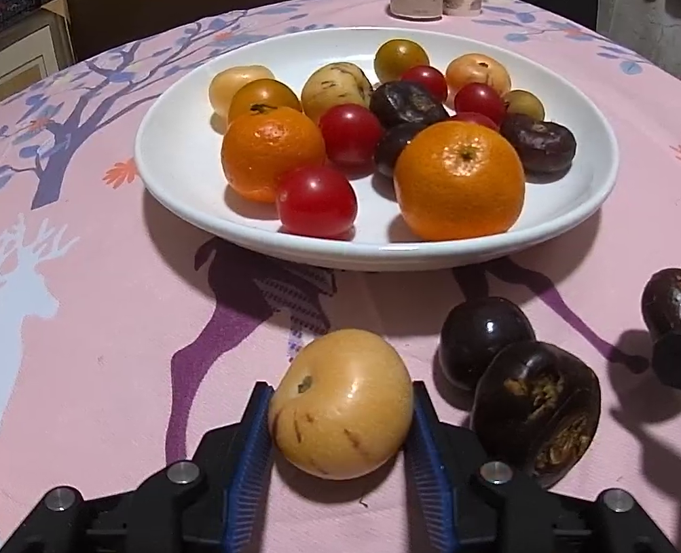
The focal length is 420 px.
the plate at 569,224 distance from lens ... 0.131 m
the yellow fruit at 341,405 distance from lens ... 0.097 m
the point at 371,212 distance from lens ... 0.179 m
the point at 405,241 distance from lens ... 0.166 m
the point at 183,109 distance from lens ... 0.226 m
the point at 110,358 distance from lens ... 0.144 m
